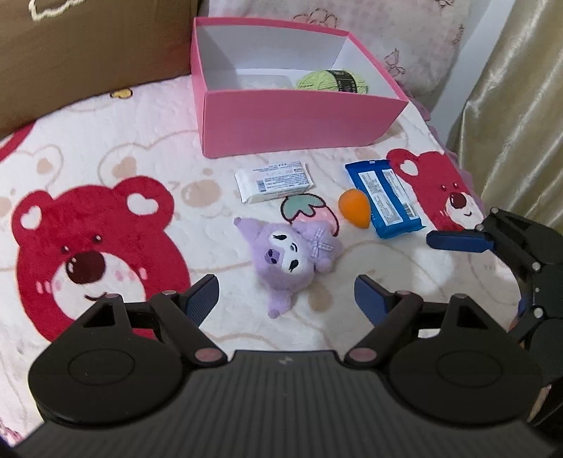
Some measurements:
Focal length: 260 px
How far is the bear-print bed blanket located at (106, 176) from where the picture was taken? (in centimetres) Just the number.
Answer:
27.3
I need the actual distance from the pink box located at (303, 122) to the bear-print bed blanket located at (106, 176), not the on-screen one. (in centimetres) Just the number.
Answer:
25.9
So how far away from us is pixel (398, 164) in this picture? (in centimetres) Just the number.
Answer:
40.8
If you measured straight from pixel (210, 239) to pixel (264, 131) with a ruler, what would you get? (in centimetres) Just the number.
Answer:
14.3
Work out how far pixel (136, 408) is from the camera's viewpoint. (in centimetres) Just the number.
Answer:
3.8
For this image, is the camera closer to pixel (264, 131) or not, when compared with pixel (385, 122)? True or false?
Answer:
true
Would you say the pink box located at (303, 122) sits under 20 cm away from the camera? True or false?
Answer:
false
